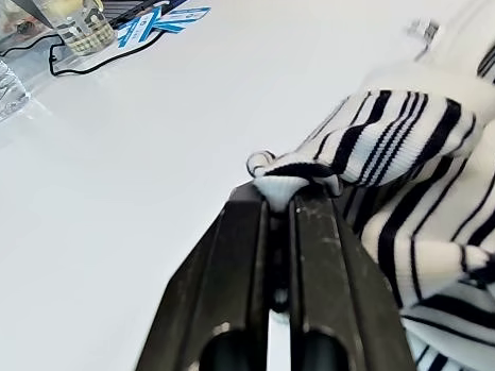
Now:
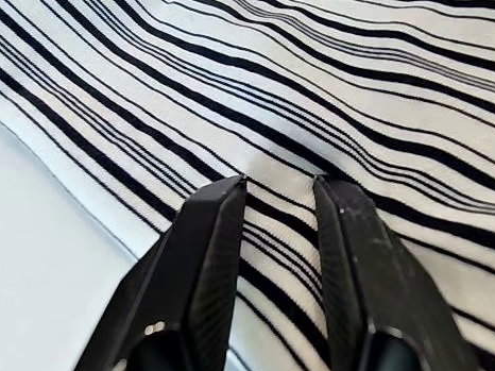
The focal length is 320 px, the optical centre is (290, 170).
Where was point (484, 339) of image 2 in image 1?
moved
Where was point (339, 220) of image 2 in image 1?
on the gripper
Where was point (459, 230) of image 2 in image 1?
moved
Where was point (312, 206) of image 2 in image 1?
moved
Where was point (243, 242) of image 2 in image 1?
moved
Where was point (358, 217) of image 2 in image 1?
on the gripper
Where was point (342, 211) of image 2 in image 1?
on the gripper
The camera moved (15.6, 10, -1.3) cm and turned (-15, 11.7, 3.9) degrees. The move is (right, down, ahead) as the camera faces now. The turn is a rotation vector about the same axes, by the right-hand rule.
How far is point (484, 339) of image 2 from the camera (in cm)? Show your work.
Same point in image 1: it moved, so can't triangulate
Estimated depth ≈ 6.9 cm
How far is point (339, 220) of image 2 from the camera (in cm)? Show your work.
Same point in image 1: it moves with the camera, so can't triangulate
Estimated depth ≈ 6.9 cm
